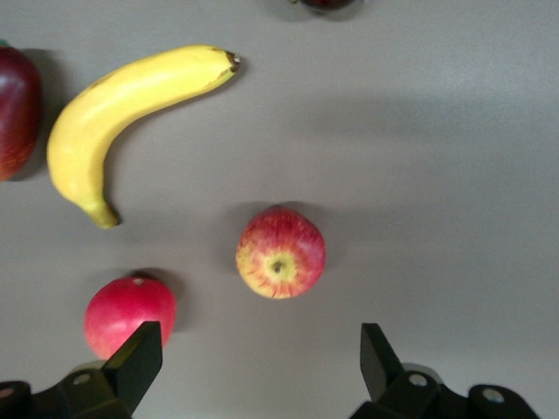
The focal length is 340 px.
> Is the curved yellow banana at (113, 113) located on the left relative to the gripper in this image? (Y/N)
Y
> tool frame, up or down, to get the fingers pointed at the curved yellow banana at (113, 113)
up
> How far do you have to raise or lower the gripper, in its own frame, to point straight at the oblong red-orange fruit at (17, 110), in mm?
up: 131 mm
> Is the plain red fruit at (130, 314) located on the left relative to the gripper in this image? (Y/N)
Y
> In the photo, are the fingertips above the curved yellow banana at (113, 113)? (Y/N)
N
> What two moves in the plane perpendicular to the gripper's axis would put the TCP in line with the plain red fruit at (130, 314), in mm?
left: 117 mm and down: 33 mm
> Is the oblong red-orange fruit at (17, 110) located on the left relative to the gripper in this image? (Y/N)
Y
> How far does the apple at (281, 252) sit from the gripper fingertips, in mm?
103 mm
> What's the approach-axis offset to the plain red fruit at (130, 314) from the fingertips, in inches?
4.6 in
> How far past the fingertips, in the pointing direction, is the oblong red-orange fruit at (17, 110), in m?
0.097 m
